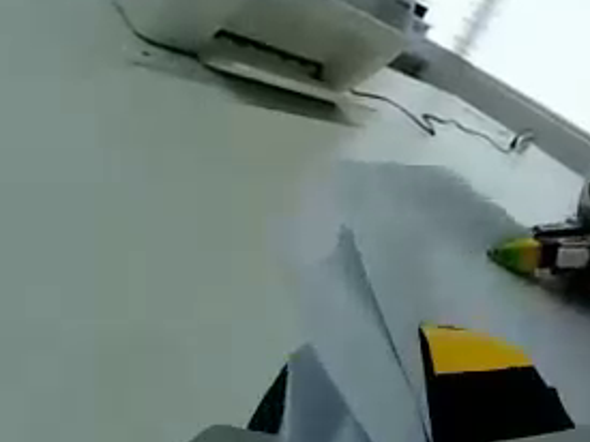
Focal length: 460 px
Distance of the spot at pixel x=526, y=151 from the lens?
(A) 517.0 centimeters
(B) 275.1 centimeters
(C) 77.9 centimeters
(D) 146.4 centimeters
(D) 146.4 centimeters
The spot at pixel x=119, y=363 from the spot at pixel x=35, y=54, distance?
(A) 54.0 centimeters
(B) 28.9 centimeters
(B) 28.9 centimeters
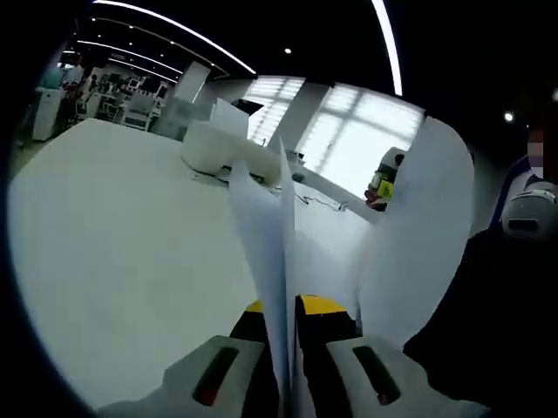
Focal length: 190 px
Distance of the spot at pixel x=313, y=136 from the lens?
(A) 163.2 centimeters
(B) 298.9 centimeters
(B) 298.9 centimeters
The spot at pixel x=338, y=115 from the spot at pixel x=210, y=100, distance?
(A) 457.2 centimeters
(B) 235.2 centimeters
(A) 457.2 centimeters
